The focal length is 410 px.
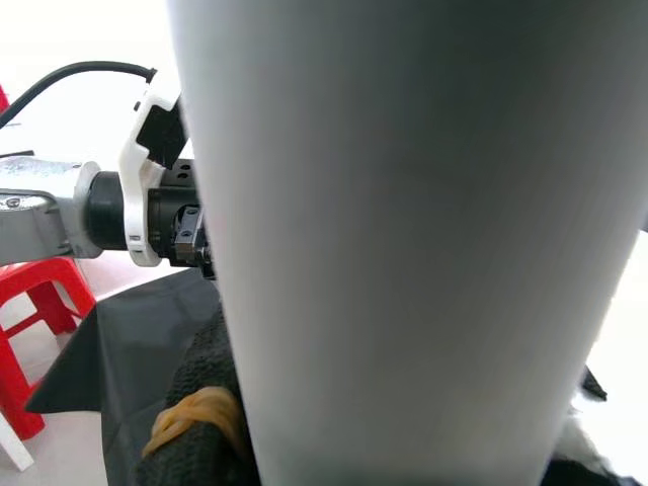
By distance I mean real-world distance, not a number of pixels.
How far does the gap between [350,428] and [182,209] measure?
0.565 feet

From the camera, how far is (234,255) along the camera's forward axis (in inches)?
2.46

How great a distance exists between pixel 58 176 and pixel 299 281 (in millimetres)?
223

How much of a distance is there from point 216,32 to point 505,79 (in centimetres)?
3.4

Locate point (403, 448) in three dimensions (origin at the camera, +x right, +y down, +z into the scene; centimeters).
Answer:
(1.2, 3.2, 6.1)

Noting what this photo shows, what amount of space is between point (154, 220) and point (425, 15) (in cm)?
19.7

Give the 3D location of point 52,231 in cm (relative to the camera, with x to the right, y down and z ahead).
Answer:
(-14.9, -0.4, 22.2)

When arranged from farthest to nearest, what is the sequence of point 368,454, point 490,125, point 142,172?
point 142,172
point 368,454
point 490,125

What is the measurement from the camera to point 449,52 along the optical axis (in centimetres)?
4.1

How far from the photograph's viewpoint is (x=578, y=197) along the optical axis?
46 millimetres

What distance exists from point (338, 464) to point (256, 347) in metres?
0.02

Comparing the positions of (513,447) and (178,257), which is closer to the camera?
(513,447)

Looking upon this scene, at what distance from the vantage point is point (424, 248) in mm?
47

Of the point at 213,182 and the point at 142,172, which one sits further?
the point at 142,172

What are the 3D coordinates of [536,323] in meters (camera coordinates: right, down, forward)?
(0.026, 0.011, 0.050)

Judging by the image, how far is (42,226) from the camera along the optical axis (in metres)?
0.22

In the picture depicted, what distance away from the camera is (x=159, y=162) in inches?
8.02

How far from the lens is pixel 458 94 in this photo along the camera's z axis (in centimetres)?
4.2

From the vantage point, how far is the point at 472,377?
0.05 metres

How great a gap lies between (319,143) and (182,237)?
17.4 cm

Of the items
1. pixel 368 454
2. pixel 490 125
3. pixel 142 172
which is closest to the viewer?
pixel 490 125

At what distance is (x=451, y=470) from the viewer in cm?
6.4

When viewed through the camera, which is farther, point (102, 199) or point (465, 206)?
point (102, 199)
